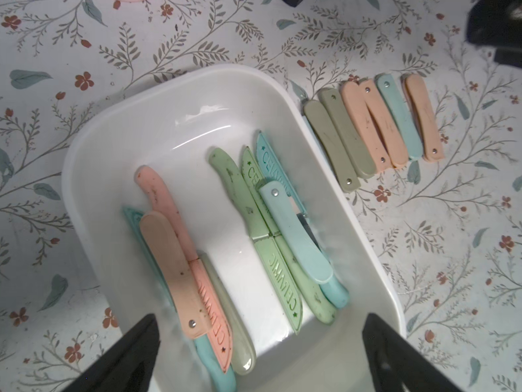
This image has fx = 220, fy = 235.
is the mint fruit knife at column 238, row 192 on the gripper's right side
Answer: no
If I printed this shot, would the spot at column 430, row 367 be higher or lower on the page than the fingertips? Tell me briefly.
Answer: In the shot, the spot at column 430, row 367 appears lower than the fingertips.
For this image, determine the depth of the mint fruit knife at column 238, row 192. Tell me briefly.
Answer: Roughly 205mm from the viewpoint.
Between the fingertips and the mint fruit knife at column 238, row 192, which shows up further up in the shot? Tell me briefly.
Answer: The mint fruit knife at column 238, row 192 is further up in the shot.
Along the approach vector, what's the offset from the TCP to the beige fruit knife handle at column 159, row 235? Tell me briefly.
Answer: Estimated 87mm.
